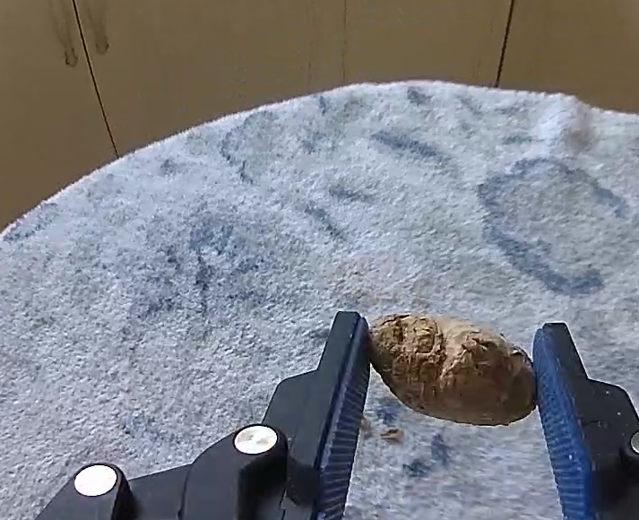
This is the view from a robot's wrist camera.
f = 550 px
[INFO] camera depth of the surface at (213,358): 7.3 inches.
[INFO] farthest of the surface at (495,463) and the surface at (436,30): The surface at (436,30).
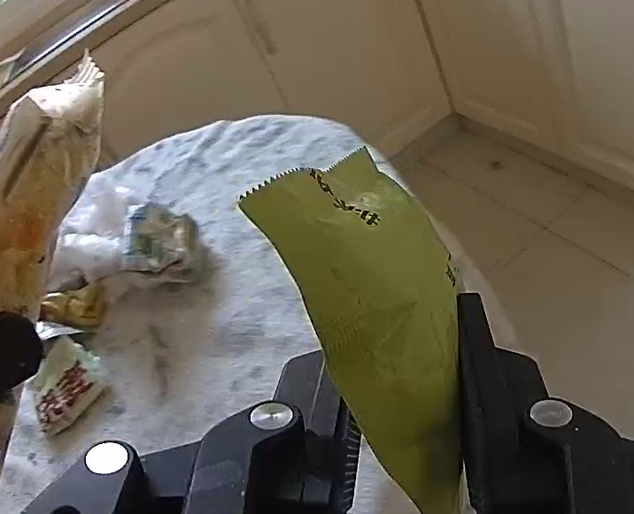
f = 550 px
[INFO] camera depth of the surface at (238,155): 20.8 inches.
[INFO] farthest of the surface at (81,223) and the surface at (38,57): The surface at (38,57).
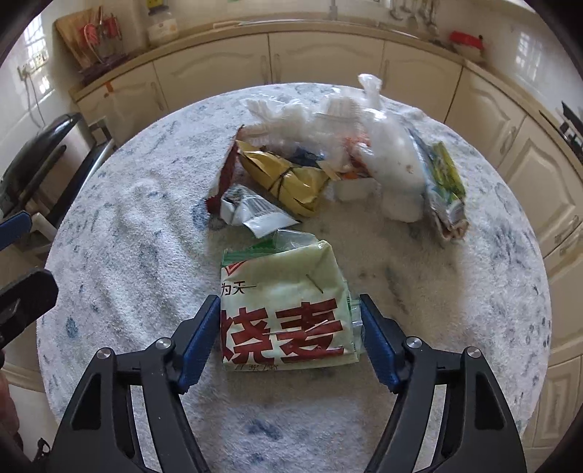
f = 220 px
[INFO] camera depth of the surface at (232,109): 10.0 inches.
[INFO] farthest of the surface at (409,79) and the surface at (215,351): The surface at (409,79).
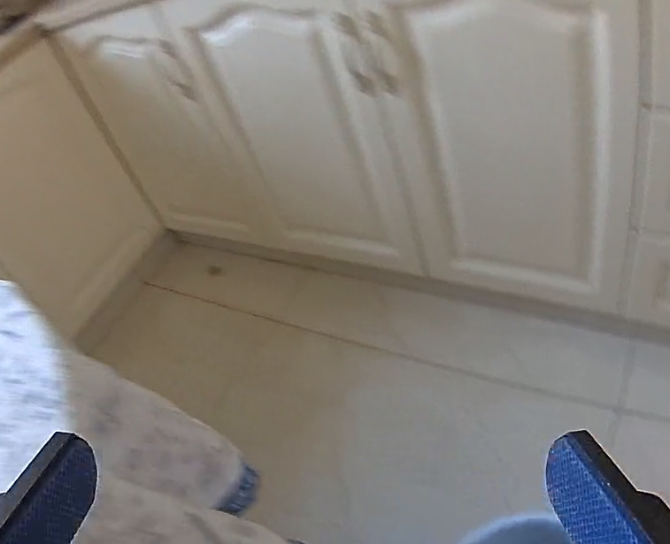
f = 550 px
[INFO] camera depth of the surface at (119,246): 55.0 inches.
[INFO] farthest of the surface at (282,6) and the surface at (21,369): The surface at (282,6).
